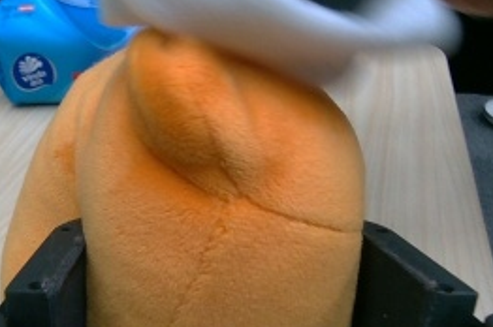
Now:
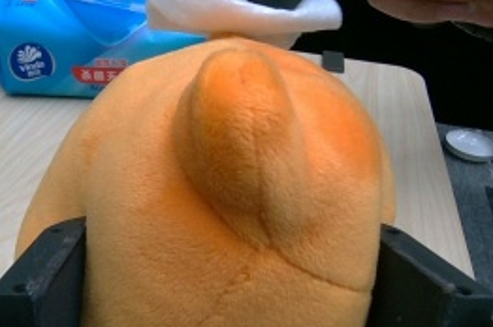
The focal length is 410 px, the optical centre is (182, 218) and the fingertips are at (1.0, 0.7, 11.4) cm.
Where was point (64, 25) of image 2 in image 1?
[62, 32]
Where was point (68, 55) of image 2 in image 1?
[68, 62]
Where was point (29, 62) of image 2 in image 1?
[31, 73]
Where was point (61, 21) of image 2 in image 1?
[58, 29]
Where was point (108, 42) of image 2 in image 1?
[105, 46]
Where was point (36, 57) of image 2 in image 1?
[37, 66]
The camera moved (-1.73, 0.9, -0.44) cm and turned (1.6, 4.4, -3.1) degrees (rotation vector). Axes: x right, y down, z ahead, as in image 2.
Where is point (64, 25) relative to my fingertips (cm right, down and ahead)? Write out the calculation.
Match in image 1: (62, 32)
Lens distortion: small
Corrected for the turn = (62, 32) rotated by (-1.6, -4.4, 3.1) degrees = (39, 34)
Parallax in x = 39 - 64 = -25 px
Pixels from centre = 39 - 182 = -143 px
Depth = (focal length · move right - pixels from centre · move ahead) / parallax = (410 · (-1.73) - (-143) · (-0.44)) / (-25) = (-709.3 - 62.92) / (-25) = -772.22 / (-25) = 30.9 cm
Right of the camera ≈ -8.9 cm
Down from the camera ≈ -14.7 cm
From the fingertips = (right, down, depth) - fingertips = (-8.9, -14.7, 30.9) - (1.0, 0.7, 11.4) = (-9.9, -15.4, 19.5) cm
Is that point where the fingertips would close? no
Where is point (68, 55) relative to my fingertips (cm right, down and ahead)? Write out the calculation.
Match in image 1: (68, 62)
Lens distortion: small
Corrected for the turn = (68, 62) rotated by (-1.6, -4.4, 3.1) degrees = (43, 65)
Parallax in x = 43 - 68 = -25 px
Pixels from centre = 43 - 182 = -139 px
Depth = (focal length · move right - pixels from centre · move ahead) / parallax = (410 · (-1.73) - (-139) · (-0.44)) / (-25) = (-709.3 - 61.16) / (-25) = -770.46 / (-25) = 30.8 cm
Right of the camera = (x - centre x) · depth / focal length = (68 - 182) · 30.8 / 410 = -8.6 cm
Down from the camera = (y - centre y) · depth / focal length = (55 - 218) · 30.8 / 410 = -12.2 cm
From the fingertips = (right, down, depth) - fingertips = (-8.6, -12.2, 30.8) - (1.0, 0.7, 11.4) = (-9.6, -12.9, 19.4) cm
Is that point where the fingertips would close? no
